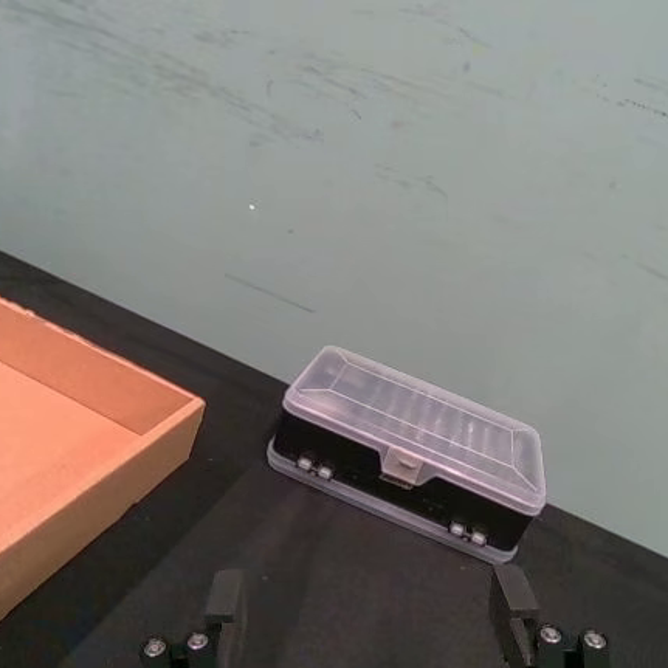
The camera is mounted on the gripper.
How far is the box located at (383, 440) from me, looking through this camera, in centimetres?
It's about 33.1 cm away.
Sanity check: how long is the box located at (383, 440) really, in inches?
5.9 in.
